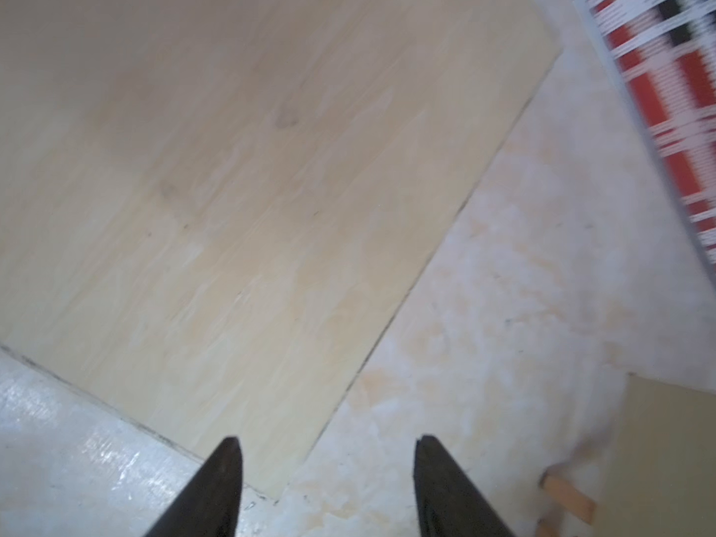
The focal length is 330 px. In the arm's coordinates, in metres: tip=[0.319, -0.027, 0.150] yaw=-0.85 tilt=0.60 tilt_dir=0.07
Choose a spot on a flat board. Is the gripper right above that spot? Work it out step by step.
Flat board: pixel (207, 179)
Spot straight below the gripper: (246, 348)
Offset right in the picture ≈ -0.024 m
Offset up in the picture ≈ 0.104 m
Picture right, in the arm's axes = (cos(yaw), sin(yaw)) = (cos(-0.85), sin(-0.85)) = (0.660, -0.751)
Picture up, in the arm's axes = (-sin(yaw), cos(yaw)) = (0.751, 0.660)
Move = offset right × picture right + offset up × picture up = -0.024 × (0.660, -0.751) + 0.104 × (0.751, 0.660) = (0.062, 0.087) m
New position = tip + move = (0.319, -0.027) + (0.062, 0.087) = (0.381, 0.060) m
Length of the move = √(0.062² + 0.087²) = 0.107 m
Lined up (within 0.02 m)? 0.107 ≥ 0.02, so no
